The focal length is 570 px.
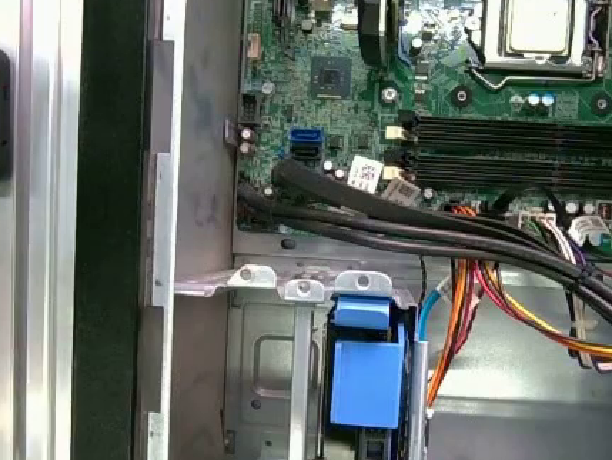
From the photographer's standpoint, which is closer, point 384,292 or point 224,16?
point 384,292

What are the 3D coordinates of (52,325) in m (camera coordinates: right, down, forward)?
(-0.155, 0.059, 0.354)

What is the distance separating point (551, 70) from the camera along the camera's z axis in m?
0.30

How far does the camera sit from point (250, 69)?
1.058ft

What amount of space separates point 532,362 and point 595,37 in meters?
0.18

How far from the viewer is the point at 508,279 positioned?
1.038 ft

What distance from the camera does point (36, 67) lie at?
1.179ft

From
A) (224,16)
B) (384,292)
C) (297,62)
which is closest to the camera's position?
(384,292)

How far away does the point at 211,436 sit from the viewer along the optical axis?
0.30 metres

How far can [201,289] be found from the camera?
0.18 meters

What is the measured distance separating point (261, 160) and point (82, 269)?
16.7 cm

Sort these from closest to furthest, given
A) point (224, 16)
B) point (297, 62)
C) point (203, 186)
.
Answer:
point (203, 186)
point (224, 16)
point (297, 62)

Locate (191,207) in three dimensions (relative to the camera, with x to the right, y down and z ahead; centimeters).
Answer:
(-5.1, -1.0, 26.3)

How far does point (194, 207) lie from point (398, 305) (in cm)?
12.8

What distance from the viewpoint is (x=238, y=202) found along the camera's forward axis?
316mm

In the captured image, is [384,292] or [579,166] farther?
[579,166]

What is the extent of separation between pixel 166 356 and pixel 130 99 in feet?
0.24

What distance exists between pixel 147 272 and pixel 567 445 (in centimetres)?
26.9

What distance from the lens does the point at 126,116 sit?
0.17 m

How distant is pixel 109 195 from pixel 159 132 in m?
0.02

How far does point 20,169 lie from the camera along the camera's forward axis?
1.178 ft

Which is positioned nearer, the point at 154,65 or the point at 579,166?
the point at 154,65

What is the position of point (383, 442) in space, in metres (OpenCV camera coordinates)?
(0.024, 0.067, 0.173)
